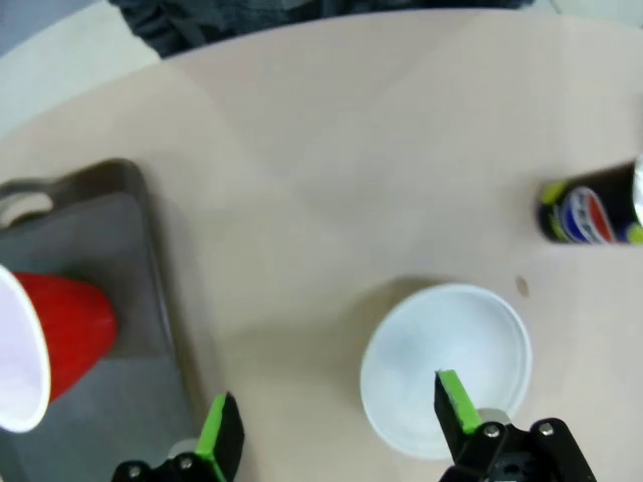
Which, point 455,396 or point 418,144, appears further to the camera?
point 418,144

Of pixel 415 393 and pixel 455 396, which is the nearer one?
pixel 455 396

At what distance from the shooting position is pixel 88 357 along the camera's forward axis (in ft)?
0.625

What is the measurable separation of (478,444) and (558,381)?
10.95 inches

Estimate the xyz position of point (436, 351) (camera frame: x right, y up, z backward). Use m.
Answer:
(0.088, -0.074, -0.244)

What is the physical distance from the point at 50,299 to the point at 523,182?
0.345 metres

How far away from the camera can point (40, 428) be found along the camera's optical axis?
22.6cm

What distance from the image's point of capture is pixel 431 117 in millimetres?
254

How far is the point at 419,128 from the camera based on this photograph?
0.829 feet

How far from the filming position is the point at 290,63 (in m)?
0.242

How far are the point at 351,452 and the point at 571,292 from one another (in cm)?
23.9

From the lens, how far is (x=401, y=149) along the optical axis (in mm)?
251

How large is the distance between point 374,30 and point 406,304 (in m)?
0.206

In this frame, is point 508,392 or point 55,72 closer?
point 508,392

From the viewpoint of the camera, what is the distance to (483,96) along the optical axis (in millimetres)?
259

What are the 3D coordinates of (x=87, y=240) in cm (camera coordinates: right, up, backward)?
(-16.1, 0.6, -22.6)

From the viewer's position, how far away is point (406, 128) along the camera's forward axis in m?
0.252

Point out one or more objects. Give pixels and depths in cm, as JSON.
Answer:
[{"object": "pale bowl", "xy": [447, 341], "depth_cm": 24.3}]
